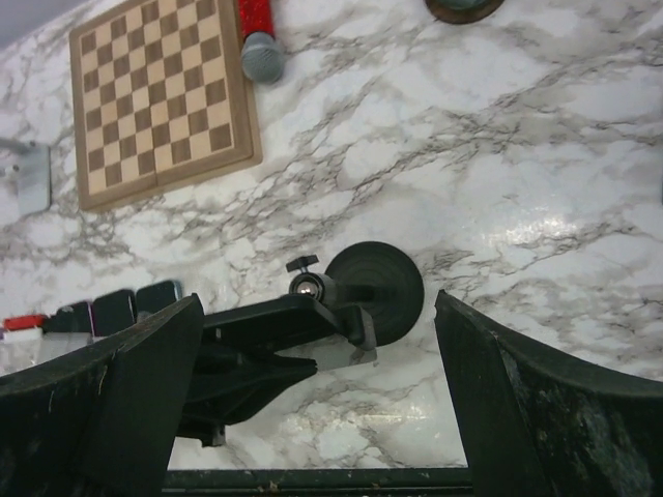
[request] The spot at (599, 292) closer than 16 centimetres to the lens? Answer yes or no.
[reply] No
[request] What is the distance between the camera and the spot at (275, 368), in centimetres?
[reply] About 29.1 centimetres
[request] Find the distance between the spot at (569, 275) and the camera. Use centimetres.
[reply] About 38.1 centimetres
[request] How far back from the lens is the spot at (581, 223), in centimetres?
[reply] About 38.2 centimetres
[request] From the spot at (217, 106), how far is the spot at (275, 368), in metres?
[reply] About 0.358 metres
